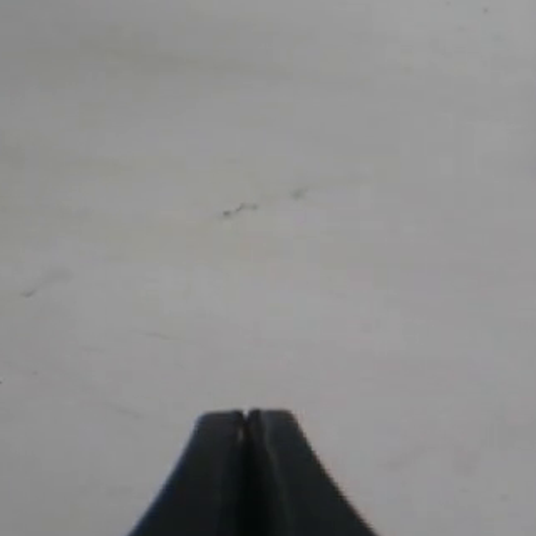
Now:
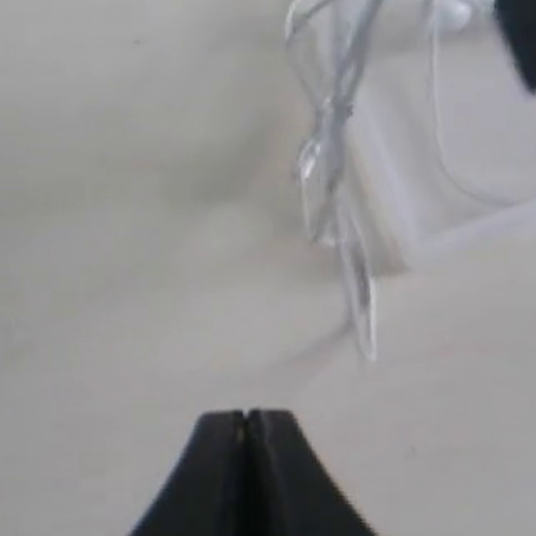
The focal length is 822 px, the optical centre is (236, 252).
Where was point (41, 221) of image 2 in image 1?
[387, 103]
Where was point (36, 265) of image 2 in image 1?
[377, 129]
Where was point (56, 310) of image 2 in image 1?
[385, 162]
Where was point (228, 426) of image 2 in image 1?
on the gripper
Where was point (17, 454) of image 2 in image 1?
[335, 243]
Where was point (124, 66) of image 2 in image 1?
[476, 19]
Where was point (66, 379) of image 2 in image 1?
[382, 207]
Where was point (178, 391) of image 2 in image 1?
[466, 241]
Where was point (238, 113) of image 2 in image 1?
out of view
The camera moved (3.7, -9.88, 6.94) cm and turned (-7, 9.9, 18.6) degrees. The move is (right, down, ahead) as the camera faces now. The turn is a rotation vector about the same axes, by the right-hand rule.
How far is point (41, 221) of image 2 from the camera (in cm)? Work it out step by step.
Same point in image 1: (387, 103)
Lens distortion: small
Corrected for the turn = (387, 103) rotated by (7, -9.9, -18.6) degrees = (175, -18)
Shift in y = -18 − 221 = -239 px
Pixels from centre = -18 − 252 = -270 px
Depth = (focal length × move down − pixels from centre × move ahead) / shift = (822 × (-9.88) − (-270) × 6.94) / (-239) = (-8121.36 − (-1873.8)) / (-239) = -6247.56 / (-239) = 26.1 cm
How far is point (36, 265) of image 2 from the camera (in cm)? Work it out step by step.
Same point in image 1: (377, 129)
Lens distortion: small
Corrected for the turn = (377, 129) rotated by (7, -9.9, -18.6) degrees = (174, 11)
Shift in y = 11 − 265 = -254 px
Pixels from centre = 11 − 252 = -241 px
Depth = (focal length × move down − pixels from centre × move ahead) / shift = (822 × (-9.88) − (-241) × 6.94) / (-254) = (-8121.36 − (-1672.54)) / (-254) = -6448.82 / (-254) = 25.4 cm
